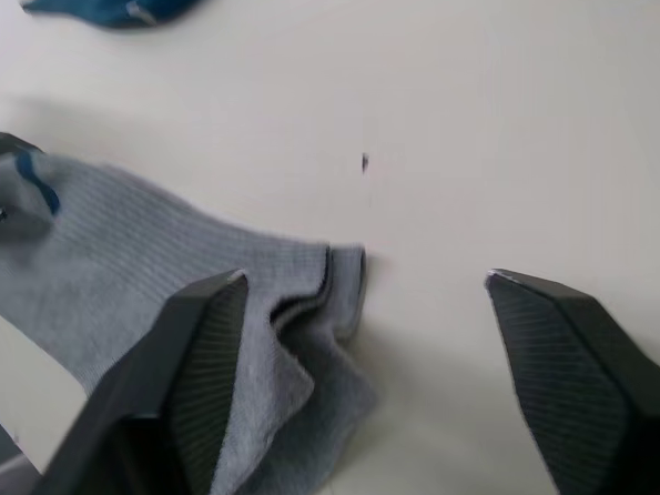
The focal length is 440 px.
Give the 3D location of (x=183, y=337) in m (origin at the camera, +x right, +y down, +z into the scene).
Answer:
(-0.023, 0.014, 0.068)

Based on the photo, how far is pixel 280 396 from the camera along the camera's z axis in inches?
4.91

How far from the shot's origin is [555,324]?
2.89 inches

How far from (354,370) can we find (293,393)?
0.062ft

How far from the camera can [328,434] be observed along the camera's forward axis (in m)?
0.12

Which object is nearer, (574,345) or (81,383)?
(574,345)

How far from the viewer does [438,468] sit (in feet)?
0.36

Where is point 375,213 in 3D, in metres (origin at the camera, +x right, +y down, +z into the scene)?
(0.016, -0.012, 0.149)

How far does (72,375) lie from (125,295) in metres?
0.04

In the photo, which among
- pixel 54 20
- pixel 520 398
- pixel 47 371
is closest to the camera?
pixel 520 398

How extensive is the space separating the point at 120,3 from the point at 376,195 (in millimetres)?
234

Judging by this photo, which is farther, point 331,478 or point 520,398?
point 331,478

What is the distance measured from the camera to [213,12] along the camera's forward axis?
23.8cm

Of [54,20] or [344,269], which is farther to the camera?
[54,20]

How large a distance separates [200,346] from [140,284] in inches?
4.67

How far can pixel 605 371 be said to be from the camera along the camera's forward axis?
0.202 ft

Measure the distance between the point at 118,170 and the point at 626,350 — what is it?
0.675ft

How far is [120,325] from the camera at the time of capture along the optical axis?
0.17 m

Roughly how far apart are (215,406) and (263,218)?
0.10m

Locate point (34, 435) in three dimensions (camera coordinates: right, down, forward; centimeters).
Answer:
(-11.3, 7.2, 16.6)

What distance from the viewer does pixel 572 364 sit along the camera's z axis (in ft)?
0.22

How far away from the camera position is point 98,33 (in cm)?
27.4

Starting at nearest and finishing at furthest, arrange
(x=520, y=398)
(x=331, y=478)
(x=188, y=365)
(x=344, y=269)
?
(x=188, y=365) < (x=520, y=398) < (x=331, y=478) < (x=344, y=269)
